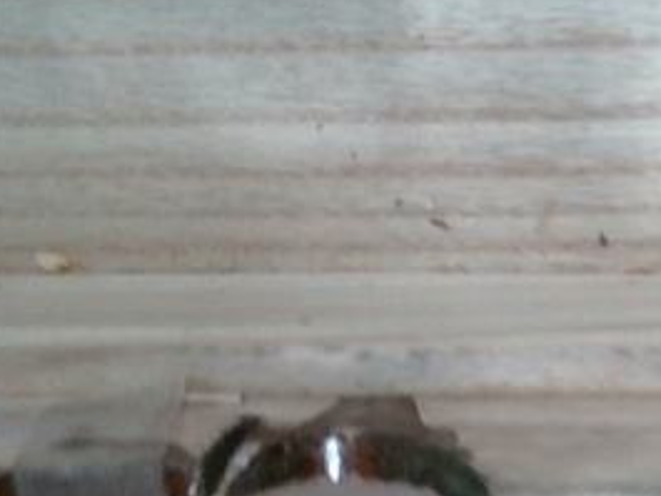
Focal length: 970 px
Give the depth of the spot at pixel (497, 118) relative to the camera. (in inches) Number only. 7.2
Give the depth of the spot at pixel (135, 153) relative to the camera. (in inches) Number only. 7.4
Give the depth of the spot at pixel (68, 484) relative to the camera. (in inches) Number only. 5.3
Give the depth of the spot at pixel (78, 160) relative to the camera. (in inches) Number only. 7.4
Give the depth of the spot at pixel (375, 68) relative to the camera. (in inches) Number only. 7.2
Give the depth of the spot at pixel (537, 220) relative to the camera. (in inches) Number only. 7.4
